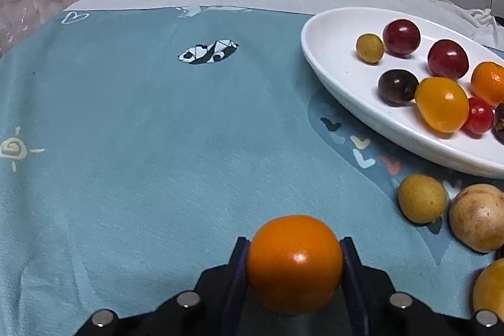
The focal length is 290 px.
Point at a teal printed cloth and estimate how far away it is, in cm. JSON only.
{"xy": [108, 167], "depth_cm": 15.1}
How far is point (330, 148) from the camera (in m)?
0.17
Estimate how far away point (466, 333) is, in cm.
6.4
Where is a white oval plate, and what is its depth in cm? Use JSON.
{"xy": [329, 35], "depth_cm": 25.3}
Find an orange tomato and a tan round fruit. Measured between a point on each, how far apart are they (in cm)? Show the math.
Orange tomato: at (294, 262), depth ~ 9.6 cm
Tan round fruit: at (480, 210), depth ~ 12.9 cm
Gap in the image plane ~ 9.8 cm
Depth gap = 12.9 - 9.6 = 3.3 cm
Total distance = sqrt(gap in the image plane**2 + depth gap**2) = sqrt(9.8**2 + 3.3**2) = 10.3 cm
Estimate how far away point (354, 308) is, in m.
0.08
